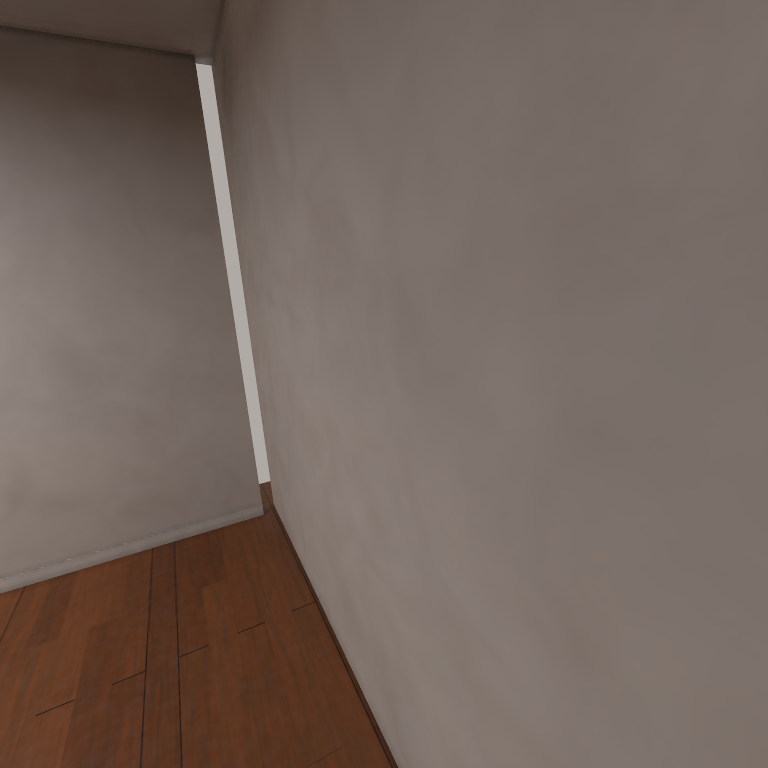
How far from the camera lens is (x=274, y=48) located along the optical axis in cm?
140.3

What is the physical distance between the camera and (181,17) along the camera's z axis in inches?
79.43

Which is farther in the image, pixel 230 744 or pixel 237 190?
pixel 237 190

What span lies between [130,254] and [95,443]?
46.40 inches

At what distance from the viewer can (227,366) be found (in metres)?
2.827

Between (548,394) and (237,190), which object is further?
(237,190)

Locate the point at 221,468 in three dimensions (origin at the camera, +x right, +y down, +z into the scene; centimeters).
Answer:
(-116.3, 60.5, 296.4)

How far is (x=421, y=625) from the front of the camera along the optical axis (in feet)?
3.694

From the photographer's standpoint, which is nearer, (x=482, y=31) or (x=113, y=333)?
(x=482, y=31)

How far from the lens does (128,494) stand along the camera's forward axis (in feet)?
8.935

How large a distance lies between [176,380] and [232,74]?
1749 mm

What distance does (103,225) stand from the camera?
2352mm

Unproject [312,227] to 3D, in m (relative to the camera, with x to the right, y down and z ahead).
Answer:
(-0.236, -0.517, 1.367)

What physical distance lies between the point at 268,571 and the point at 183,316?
1692mm

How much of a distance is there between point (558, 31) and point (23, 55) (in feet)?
9.254

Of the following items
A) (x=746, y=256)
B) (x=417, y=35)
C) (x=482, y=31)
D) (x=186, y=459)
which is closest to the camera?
(x=746, y=256)

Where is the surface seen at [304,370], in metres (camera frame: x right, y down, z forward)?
(-0.339, -0.058, 1.767)

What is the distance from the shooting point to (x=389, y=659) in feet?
4.639

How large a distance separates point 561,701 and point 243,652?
1855mm

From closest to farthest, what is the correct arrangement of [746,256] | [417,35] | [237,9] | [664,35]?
[746,256]
[664,35]
[417,35]
[237,9]

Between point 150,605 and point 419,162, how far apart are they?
8.838 feet

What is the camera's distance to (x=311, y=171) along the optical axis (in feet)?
4.223

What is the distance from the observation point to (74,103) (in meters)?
2.183
